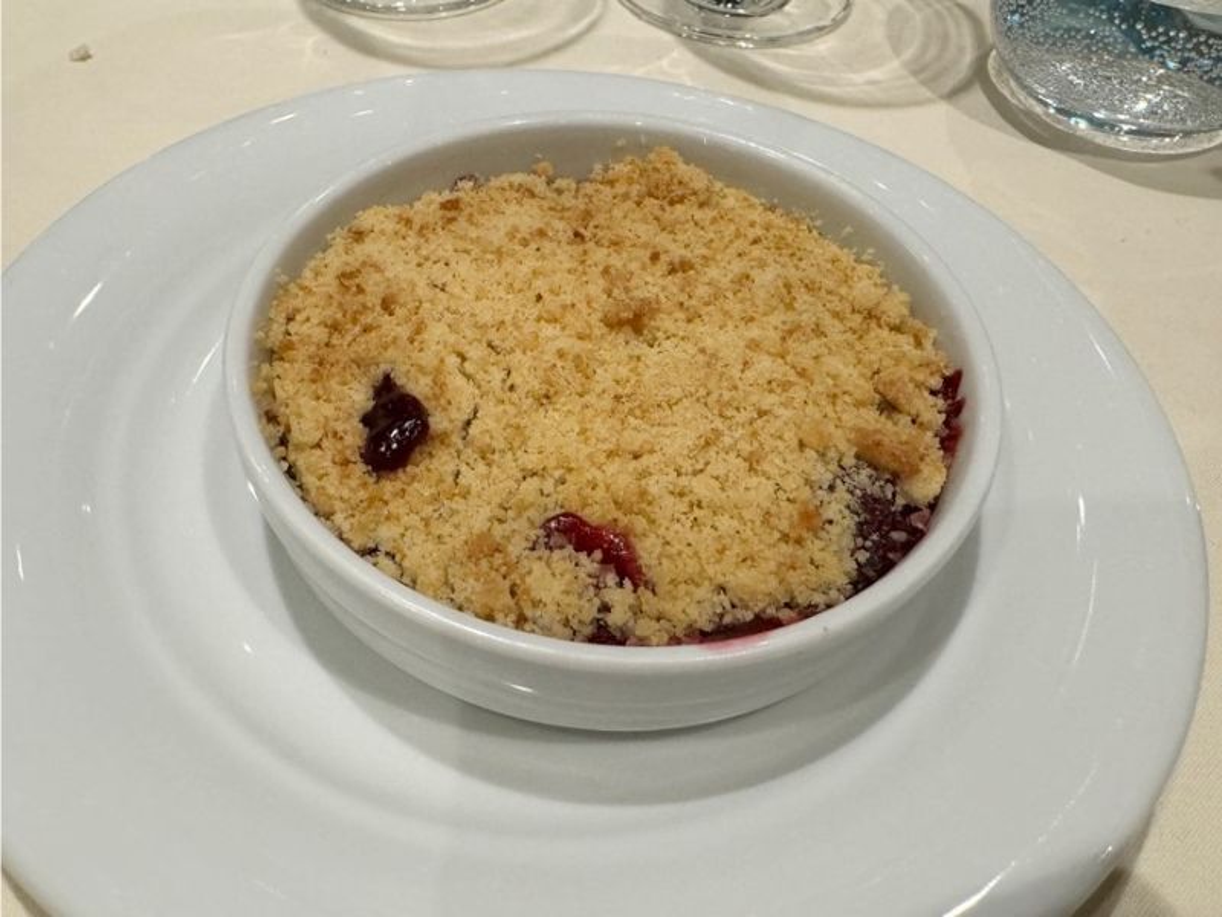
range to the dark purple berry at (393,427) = 29.1 cm
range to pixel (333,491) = 28.3 cm
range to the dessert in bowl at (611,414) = 29.4 cm
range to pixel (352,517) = 28.1 cm
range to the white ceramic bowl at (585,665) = 25.4 cm
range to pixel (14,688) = 26.2 cm
